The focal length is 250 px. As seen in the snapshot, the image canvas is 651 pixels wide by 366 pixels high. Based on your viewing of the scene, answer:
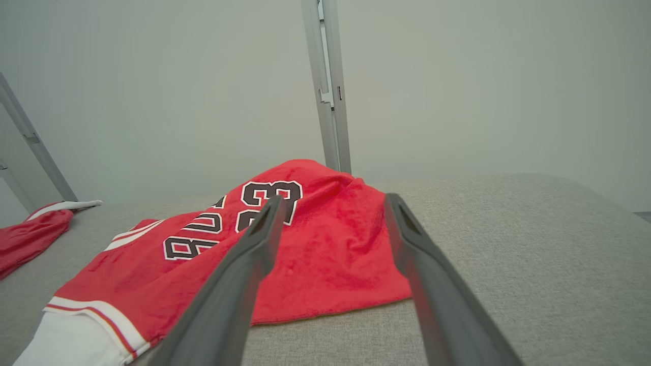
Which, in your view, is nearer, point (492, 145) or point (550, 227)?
point (550, 227)

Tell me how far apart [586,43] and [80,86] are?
133.0 centimetres

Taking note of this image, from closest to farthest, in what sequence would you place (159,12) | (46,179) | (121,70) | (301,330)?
(301,330) → (159,12) → (121,70) → (46,179)

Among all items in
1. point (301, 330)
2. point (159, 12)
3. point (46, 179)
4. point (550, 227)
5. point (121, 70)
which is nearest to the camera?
point (301, 330)

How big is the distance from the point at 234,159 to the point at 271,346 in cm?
64.2

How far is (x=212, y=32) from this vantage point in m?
0.612

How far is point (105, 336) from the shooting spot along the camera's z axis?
216mm

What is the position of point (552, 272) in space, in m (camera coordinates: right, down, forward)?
(0.219, 0.087, 0.234)

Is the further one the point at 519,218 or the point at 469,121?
the point at 469,121

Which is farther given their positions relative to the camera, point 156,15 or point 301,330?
point 156,15

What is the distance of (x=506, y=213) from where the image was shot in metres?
0.322

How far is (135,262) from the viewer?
26.9 cm

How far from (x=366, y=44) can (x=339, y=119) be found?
0.189m

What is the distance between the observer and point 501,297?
0.716 feet

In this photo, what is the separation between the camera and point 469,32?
0.558 m

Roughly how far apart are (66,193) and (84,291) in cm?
94.1

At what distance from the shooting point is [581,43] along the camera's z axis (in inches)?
21.10

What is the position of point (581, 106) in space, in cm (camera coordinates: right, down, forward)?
(63.7, -18.9, 59.4)

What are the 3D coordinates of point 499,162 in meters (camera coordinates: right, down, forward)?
(0.483, -0.054, 0.685)

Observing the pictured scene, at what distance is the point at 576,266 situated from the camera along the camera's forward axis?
0.236 meters

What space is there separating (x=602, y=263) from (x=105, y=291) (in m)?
0.522

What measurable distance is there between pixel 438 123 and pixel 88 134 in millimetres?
1070

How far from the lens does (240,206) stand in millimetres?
320
